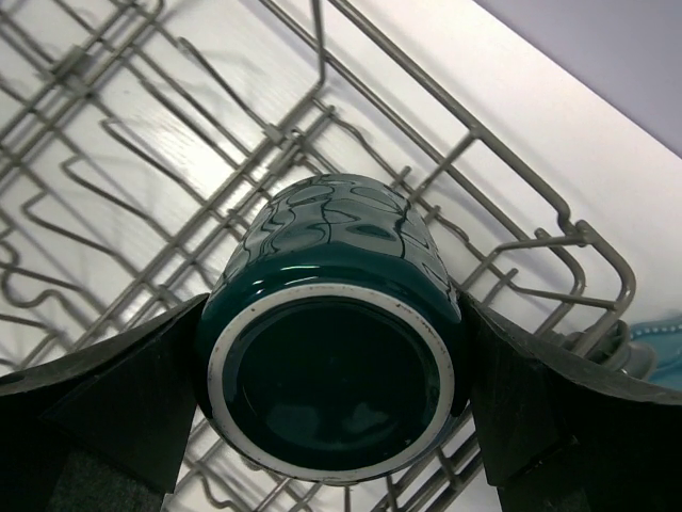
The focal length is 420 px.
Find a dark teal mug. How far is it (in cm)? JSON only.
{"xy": [330, 347], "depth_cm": 10.7}
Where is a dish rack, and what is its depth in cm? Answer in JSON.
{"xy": [133, 171], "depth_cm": 24.7}
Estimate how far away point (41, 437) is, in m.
0.064
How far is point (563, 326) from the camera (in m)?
0.247
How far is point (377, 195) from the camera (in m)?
0.156
